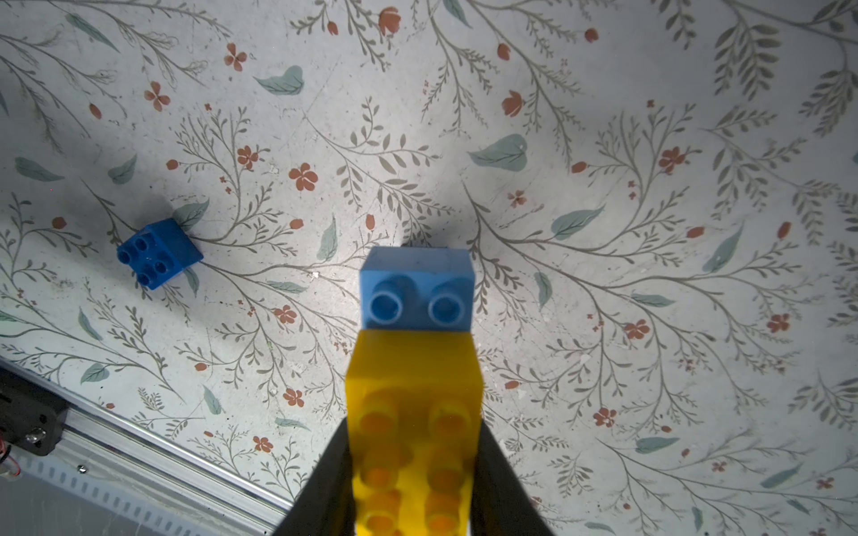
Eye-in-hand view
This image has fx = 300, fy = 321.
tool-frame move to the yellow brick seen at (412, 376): 0.1 cm left, 3.4 cm up, 1.1 cm back
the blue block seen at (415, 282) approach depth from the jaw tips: 1.0 cm
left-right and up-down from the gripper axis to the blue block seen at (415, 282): 0.1 cm left, 4.6 cm up
